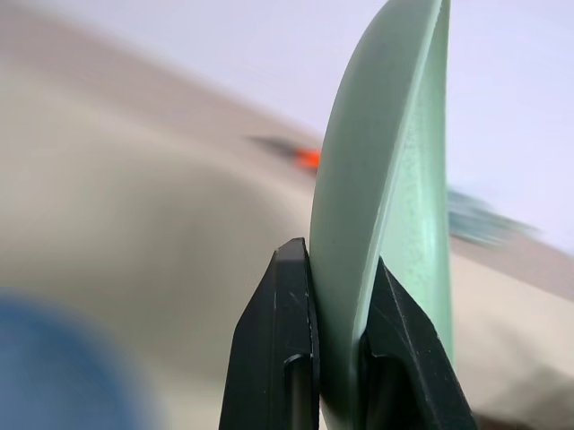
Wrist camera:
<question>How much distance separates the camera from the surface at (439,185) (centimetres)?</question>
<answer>The camera is 21.3 cm from the surface at (439,185).</answer>
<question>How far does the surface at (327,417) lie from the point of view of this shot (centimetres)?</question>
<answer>6.7 cm.</answer>
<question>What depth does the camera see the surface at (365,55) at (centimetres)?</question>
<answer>Roughly 7.5 cm from the viewpoint.</answer>
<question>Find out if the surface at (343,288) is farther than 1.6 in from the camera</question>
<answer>yes</answer>
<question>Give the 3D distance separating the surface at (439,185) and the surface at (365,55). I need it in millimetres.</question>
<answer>roughly 158 mm</answer>
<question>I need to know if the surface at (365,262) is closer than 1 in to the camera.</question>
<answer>no</answer>
